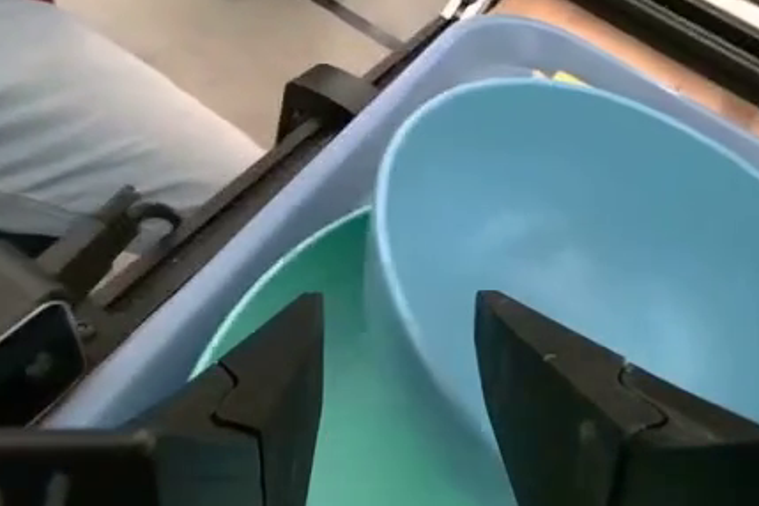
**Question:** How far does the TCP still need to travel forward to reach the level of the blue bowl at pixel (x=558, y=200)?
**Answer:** Estimated 83 millimeters.

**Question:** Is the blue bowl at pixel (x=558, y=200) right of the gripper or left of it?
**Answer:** Right, I think.

